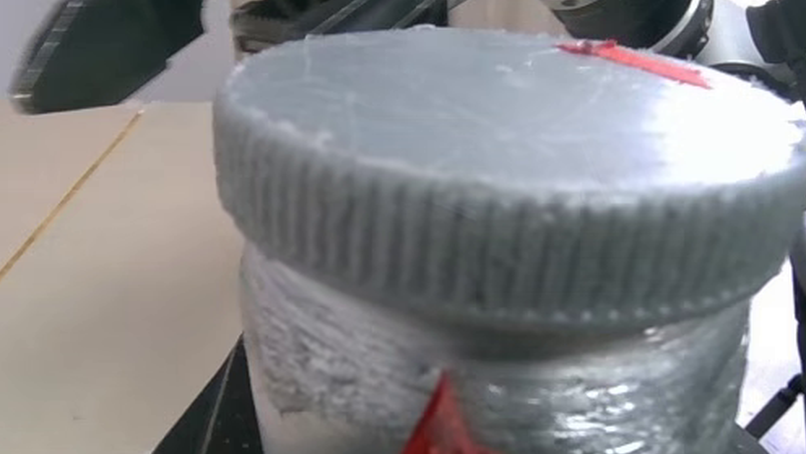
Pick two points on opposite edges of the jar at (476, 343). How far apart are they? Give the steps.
Real size ≈ 4.6 cm
Opposite edges: (245, 336), (744, 352)
Apparent size = √((744 - 245)² + (352 - 336)²) = 499 px
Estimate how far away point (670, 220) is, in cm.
4.9
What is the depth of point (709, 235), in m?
0.05
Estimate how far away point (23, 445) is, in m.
0.26
